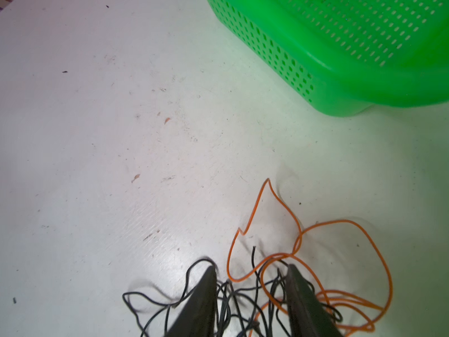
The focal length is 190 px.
> is the green basket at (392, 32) left of the jaws
No.
> To aim straight at the green basket, how far up or down in the end effector's frame should the gripper travel (centimetres)?
Up by 12 cm.
